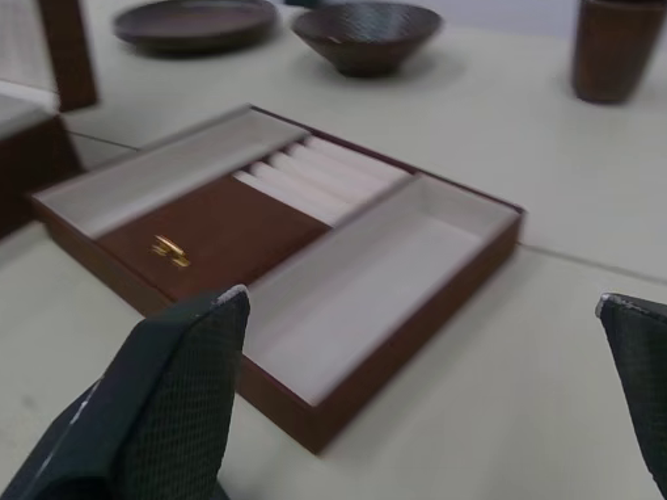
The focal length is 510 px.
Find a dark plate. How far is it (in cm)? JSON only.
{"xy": [252, 20], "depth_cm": 57.5}
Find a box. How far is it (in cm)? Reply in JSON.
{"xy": [354, 282], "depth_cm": 25.7}
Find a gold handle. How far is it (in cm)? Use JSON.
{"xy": [165, 247], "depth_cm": 23.7}
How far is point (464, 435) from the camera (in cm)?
19.0
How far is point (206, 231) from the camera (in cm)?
24.8
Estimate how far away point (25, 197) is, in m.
0.287
